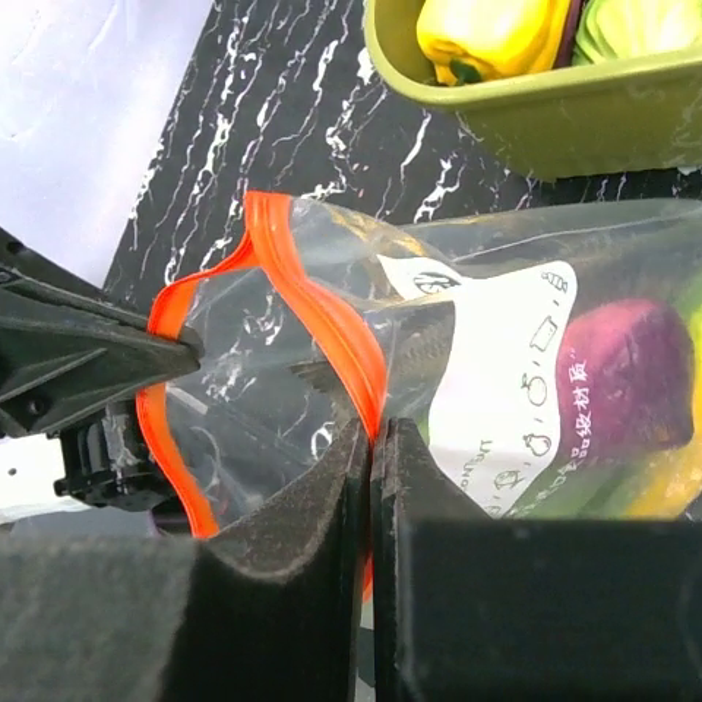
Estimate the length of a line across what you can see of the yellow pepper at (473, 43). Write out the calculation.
Real size ≈ 7.8 cm
Opposite edges: (419, 43), (559, 43)
Size in pixels = 559 − 419 = 140 px
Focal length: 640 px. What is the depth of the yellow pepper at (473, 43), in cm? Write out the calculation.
Distance = focal length × real size / size in pixels = 640 × 7.8 / 140 = 35.7 cm
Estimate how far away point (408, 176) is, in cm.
55.0
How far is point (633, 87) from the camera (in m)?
0.309
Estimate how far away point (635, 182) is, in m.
0.453
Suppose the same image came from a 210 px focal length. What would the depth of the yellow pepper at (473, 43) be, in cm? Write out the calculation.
Distance = focal length × real size / size in pixels = 210 × 7.8 / 140 = 11.7 cm
